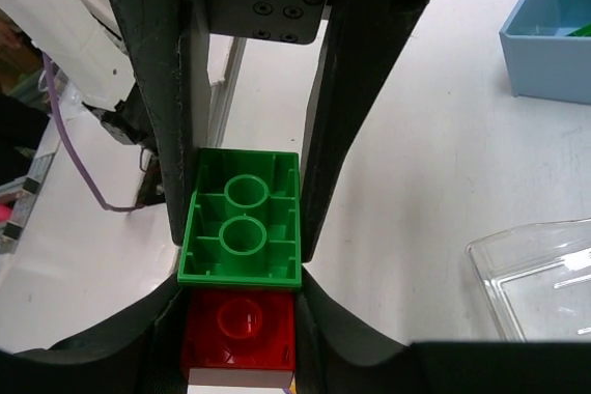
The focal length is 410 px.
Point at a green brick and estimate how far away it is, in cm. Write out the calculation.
Position in the image: (243, 225)
Opposite edges: (189, 217), (298, 219)
Apparent span = √((298 − 189)² + (219 − 217)²) = 109 px
Actual span ≈ 3.1 cm
Distance = focal length × actual span / apparent span = 410 × 3.1 / 109 = 11.7 cm
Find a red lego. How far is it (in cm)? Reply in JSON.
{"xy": [240, 331], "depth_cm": 11.2}
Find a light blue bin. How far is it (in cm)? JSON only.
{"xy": [549, 63], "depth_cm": 29.6}
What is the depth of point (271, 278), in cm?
10.8
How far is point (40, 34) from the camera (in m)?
0.375
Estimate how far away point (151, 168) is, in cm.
62.3
